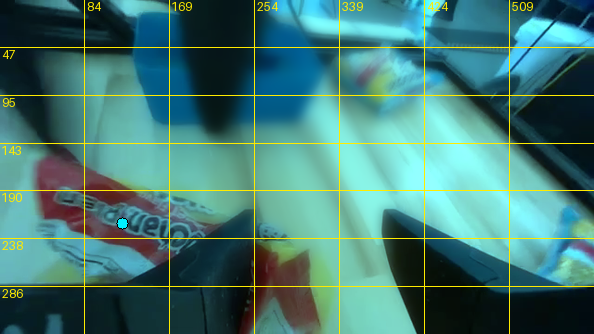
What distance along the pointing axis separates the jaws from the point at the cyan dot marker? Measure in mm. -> 6
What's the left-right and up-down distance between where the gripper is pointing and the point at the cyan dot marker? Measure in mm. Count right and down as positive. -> -78, 5
